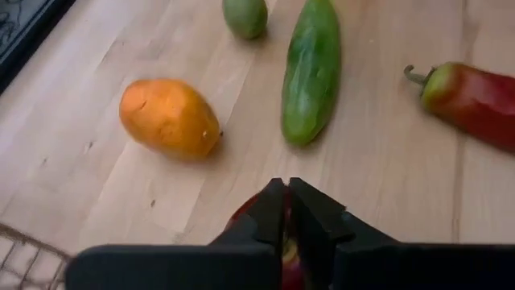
If the orange fruit seen at (166, 115) is to end up where the cucumber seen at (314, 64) is now, must it go right or left in the camera view?
[1] right [2] left
Answer:
[1] right
Which of the orange fruit seen at (166, 115) or the cucumber has the larger y coordinate if y increases downward in the image?
[1] the cucumber [2] the orange fruit
Answer:
[2] the orange fruit
Suppose a caption reads 'the orange fruit seen at (166, 115) appears on the right side of the cucumber'. Is the caption in error?
[1] yes [2] no
Answer:
[1] yes
If a horizontal line swept up the image from its bottom edge, which would it touch first, the orange fruit seen at (166, 115) or the cucumber?
[1] the cucumber [2] the orange fruit
Answer:
[2] the orange fruit
